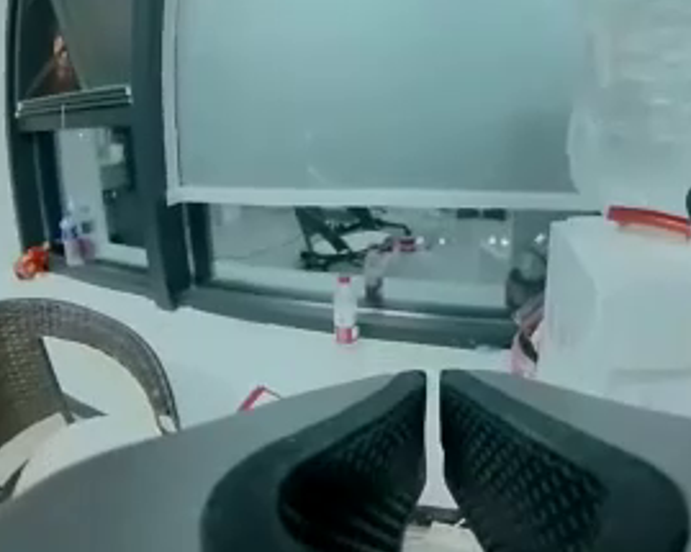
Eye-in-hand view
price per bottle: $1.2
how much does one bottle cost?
$1.2
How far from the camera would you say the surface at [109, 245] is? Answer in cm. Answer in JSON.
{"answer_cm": 162.3}
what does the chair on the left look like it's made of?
woven wicker or rattan
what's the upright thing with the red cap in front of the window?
it's a small plastic bottle.
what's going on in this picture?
a gripper's dark jaws point toward a white ledge by a window with a partly lowered shade, with a few small items and a chair around.
